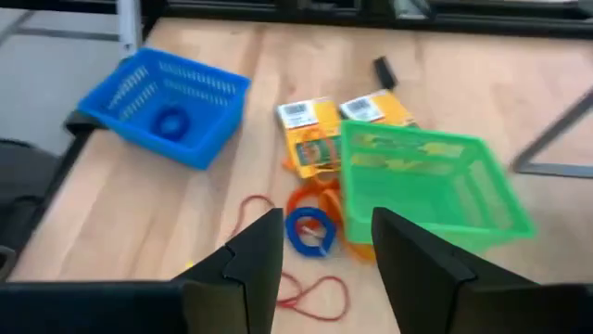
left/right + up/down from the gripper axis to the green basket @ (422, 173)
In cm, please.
12.7 right, then 6.6 down
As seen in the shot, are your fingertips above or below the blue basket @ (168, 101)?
below
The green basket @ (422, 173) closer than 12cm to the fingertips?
no
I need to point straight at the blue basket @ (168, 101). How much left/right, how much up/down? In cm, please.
18.4 left, then 0.0 up
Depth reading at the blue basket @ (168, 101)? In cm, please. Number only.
39.3
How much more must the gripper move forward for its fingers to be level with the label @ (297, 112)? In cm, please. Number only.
27.7
